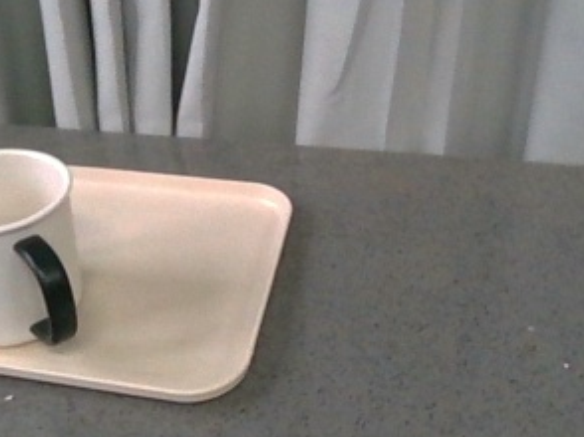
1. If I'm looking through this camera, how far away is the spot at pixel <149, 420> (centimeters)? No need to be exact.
42 cm
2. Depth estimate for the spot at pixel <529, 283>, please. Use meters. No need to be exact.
0.53 m
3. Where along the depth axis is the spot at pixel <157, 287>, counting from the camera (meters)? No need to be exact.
0.51 m
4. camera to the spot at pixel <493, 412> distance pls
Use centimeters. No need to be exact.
43 cm
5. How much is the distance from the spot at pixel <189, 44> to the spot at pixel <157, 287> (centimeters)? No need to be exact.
24 cm
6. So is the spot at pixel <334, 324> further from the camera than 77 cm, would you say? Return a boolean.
false
